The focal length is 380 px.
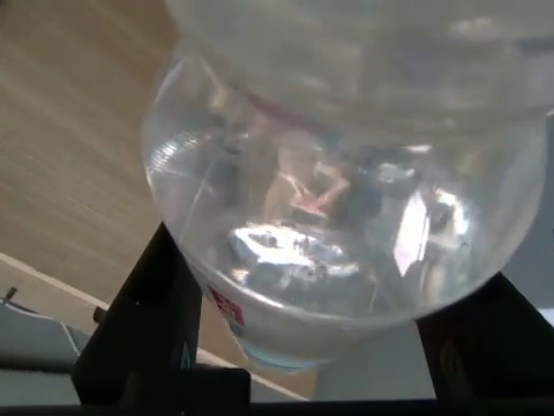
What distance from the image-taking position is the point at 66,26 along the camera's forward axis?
352 mm

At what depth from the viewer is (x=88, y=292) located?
1.027 ft

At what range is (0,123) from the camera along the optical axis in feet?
0.98

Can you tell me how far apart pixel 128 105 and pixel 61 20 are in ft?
0.32

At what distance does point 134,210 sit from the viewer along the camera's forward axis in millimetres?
355

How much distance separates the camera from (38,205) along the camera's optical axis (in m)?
0.30

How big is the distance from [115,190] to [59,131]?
70mm

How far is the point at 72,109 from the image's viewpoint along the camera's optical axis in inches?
13.33

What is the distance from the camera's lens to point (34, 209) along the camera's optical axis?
11.82 inches

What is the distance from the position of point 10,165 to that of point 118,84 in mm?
131

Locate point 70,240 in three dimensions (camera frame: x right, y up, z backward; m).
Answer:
(-0.175, -0.028, -0.313)

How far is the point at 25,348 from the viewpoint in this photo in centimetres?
86.2

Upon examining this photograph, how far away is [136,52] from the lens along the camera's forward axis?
0.40 metres

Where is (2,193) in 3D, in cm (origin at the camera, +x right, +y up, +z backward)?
(-21.7, 1.1, -28.9)

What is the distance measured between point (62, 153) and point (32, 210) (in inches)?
2.27

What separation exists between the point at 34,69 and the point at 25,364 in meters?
0.82

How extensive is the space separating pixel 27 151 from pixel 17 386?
31.57 inches

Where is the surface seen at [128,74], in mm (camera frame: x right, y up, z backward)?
(-154, 139, -383)
